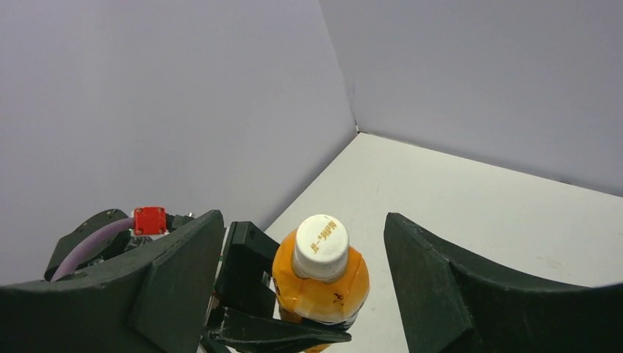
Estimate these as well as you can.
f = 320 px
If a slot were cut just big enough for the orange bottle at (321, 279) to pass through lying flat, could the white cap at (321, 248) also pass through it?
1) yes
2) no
1

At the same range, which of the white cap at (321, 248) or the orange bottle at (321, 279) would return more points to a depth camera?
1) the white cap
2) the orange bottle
2

